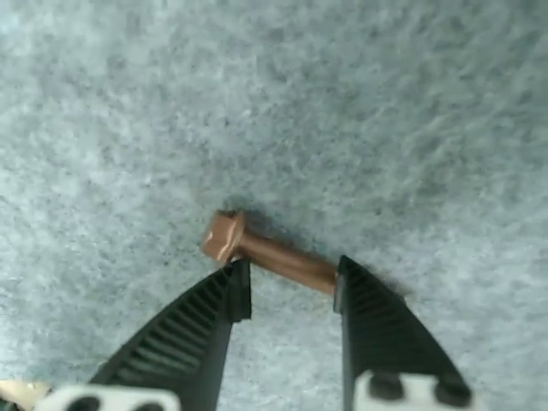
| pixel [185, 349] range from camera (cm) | 9.0 |
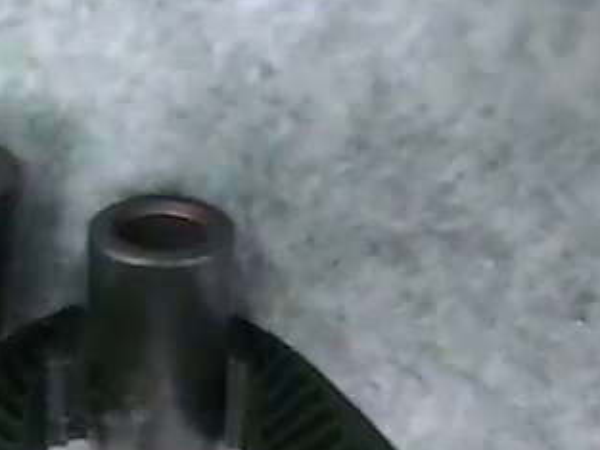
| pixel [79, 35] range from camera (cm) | 9.7 |
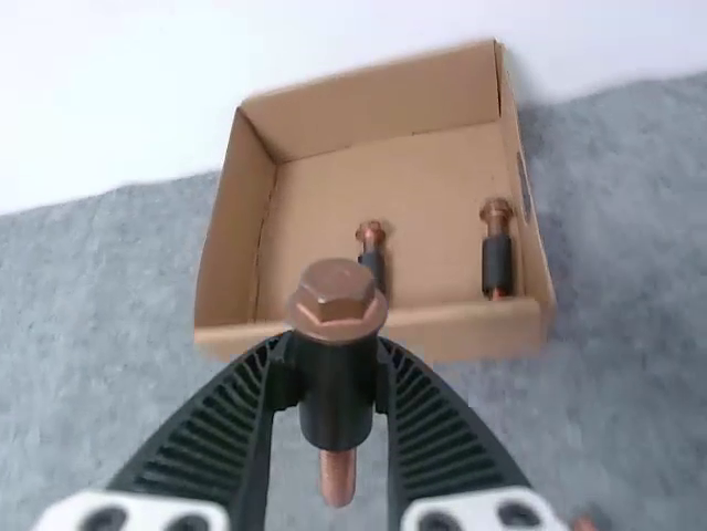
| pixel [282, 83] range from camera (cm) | 38.8 |
